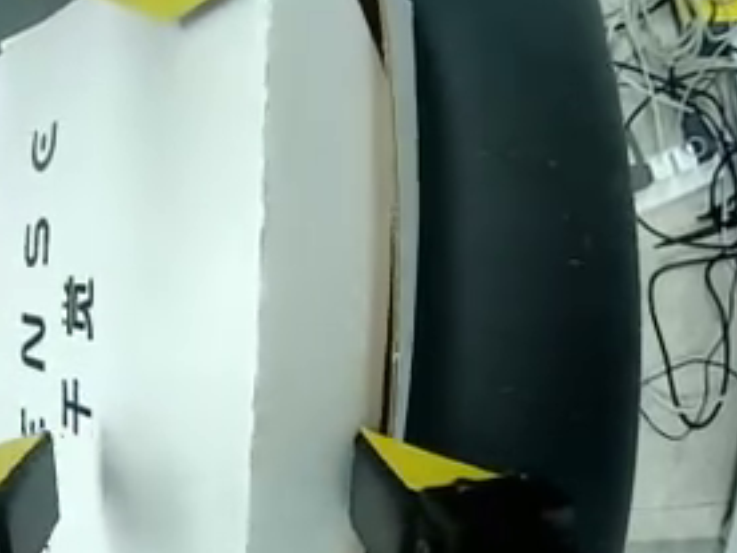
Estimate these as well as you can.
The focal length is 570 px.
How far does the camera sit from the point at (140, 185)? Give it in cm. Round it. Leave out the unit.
11

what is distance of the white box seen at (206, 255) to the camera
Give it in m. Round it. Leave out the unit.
0.10

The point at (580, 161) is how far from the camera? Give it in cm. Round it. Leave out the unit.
14

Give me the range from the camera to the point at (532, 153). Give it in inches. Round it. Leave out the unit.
6

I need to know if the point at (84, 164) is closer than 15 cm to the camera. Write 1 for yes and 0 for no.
1

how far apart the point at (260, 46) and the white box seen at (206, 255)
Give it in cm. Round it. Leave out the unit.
4

